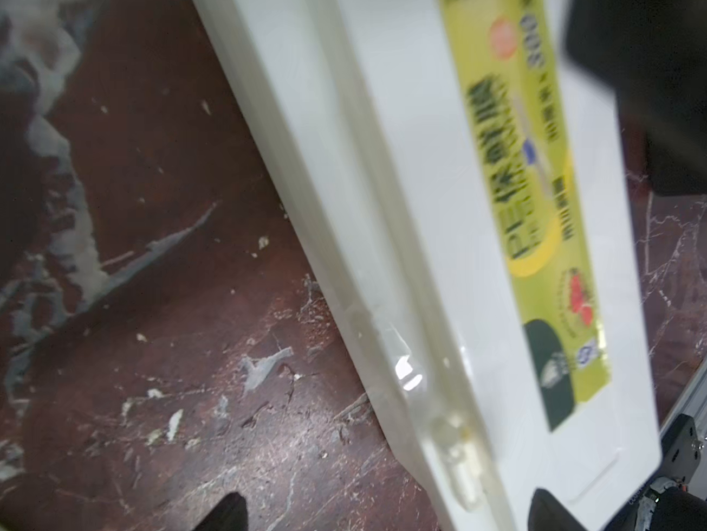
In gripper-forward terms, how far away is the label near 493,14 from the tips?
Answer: Around 1.6 in
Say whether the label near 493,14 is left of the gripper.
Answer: No
